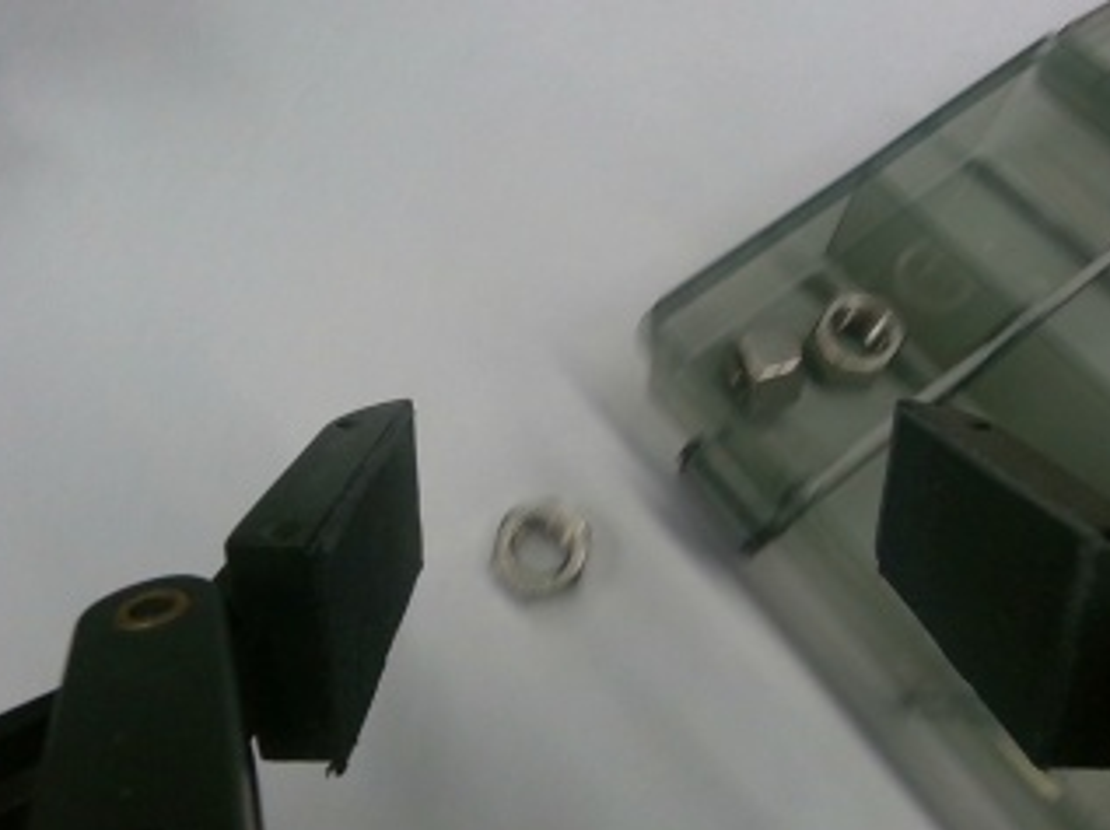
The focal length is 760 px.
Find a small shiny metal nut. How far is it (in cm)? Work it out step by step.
Pixel: (856, 337)
Endpoints: (820, 372), (887, 305)
Apparent size = sqrt((887 - 820)^2 + (372 - 305)^2) = 95 px
Physical size: about 2.4 cm
Depth = focal length * physical size / apparent size = 760 * 2.4 / 95 = 19.2 cm
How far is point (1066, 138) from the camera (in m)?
0.22
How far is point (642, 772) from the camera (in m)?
0.17
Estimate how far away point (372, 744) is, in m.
0.17
